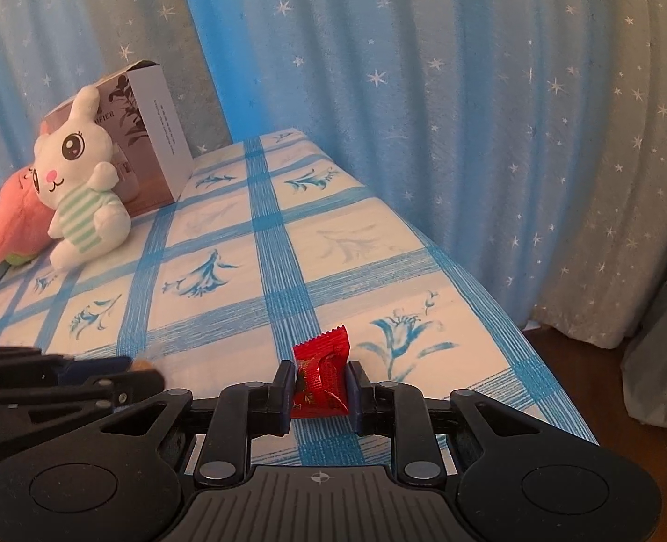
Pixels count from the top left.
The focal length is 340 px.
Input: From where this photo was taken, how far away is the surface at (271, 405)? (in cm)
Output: Roughly 9 cm
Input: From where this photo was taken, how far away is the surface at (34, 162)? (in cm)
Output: Roughly 28 cm
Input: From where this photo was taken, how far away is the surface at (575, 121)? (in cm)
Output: Roughly 54 cm
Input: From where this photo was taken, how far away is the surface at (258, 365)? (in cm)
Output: Roughly 19 cm
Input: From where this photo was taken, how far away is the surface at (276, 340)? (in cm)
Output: Roughly 21 cm
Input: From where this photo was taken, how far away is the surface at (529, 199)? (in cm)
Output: Roughly 68 cm
